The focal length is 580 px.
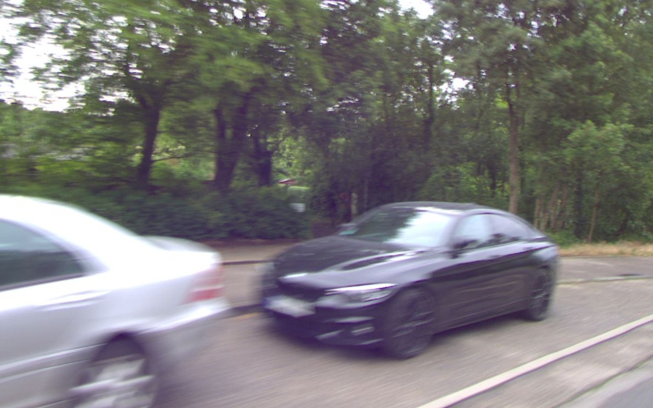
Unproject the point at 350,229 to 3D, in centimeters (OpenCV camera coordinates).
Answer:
(27, 30, 716)

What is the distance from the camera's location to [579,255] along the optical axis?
14860 millimetres

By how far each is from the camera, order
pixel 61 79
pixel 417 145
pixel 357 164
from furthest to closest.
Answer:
pixel 357 164, pixel 417 145, pixel 61 79

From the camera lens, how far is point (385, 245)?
6070 mm

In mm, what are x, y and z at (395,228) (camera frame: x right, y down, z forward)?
(898, 312, 7933)

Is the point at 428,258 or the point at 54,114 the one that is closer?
the point at 428,258

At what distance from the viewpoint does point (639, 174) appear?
1810 cm

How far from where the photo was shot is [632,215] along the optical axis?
2213cm

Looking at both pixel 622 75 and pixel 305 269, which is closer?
pixel 305 269

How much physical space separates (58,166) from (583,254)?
1403 centimetres

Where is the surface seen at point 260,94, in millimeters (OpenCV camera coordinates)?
(-1639, -2592, 14125)

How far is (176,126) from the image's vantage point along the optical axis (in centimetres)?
1904

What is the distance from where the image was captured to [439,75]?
22854 mm

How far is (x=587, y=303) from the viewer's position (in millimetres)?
8731

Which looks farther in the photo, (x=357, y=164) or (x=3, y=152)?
(x=357, y=164)

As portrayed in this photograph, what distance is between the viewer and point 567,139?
1699 cm

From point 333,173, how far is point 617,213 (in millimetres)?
12369

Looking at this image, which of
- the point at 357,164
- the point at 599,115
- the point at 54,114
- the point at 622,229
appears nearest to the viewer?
the point at 54,114

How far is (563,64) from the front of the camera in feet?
59.3

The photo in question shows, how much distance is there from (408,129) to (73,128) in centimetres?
1330

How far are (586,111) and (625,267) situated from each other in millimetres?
6261

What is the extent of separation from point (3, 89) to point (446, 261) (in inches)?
610

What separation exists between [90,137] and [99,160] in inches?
39.0
